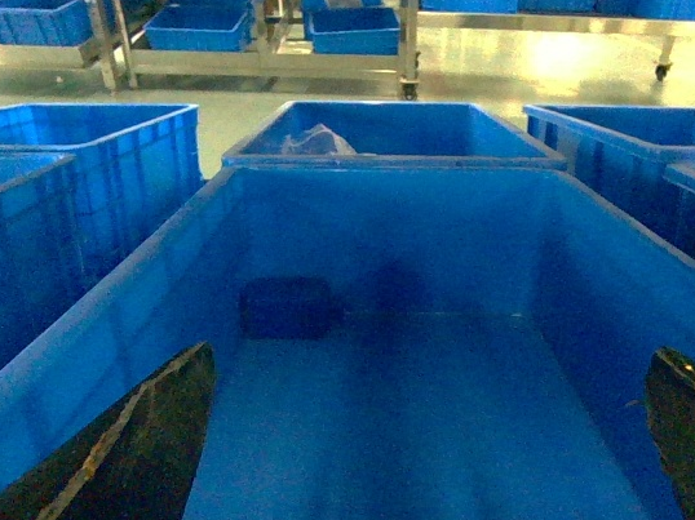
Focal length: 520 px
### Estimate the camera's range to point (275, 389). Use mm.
434mm

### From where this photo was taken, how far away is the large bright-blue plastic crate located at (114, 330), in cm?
25.1cm

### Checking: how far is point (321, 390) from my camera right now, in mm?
431mm

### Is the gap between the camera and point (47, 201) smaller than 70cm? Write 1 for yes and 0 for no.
1

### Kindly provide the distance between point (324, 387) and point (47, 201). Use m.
0.302m

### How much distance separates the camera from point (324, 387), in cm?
43.5cm

